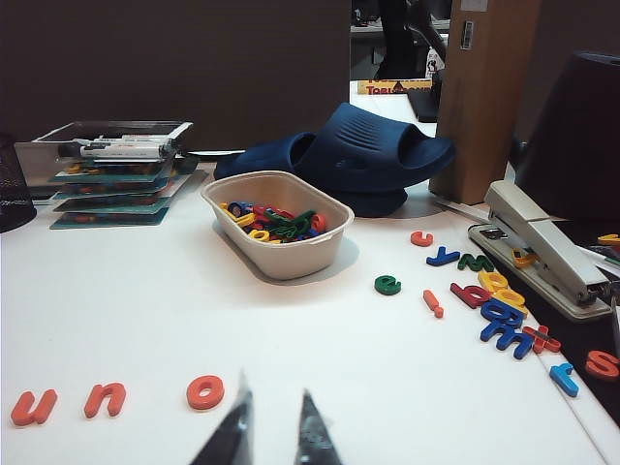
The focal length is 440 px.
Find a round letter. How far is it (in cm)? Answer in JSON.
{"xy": [206, 392], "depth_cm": 30.1}
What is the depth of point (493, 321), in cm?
35.5
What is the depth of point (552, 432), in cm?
26.7
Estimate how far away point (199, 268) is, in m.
0.441
